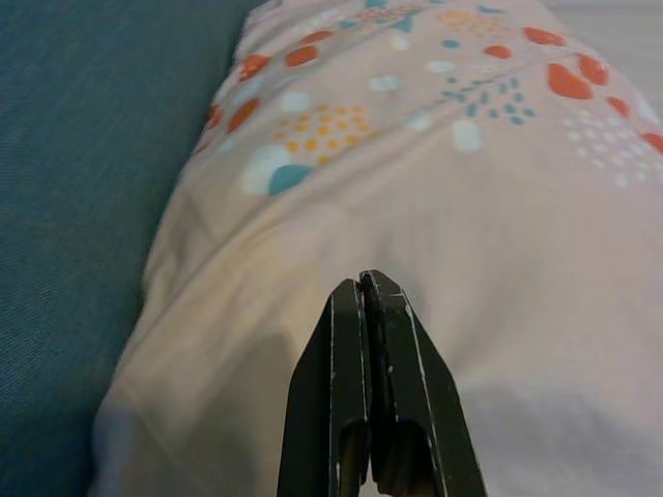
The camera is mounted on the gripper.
**How much farther into the scene does the surface at (x=161, y=138) lie than the surface at (x=420, y=265)? Measure in cm. Format: JSON**
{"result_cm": 7.6}

**Could you estimate how far the surface at (x=208, y=357) is from the camera? Measure in cm. Format: JSON**
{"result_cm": 16.0}

**camera distance: the surface at (x=645, y=350) less than the surface at (x=332, y=79)? Format: JSON**
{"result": true}

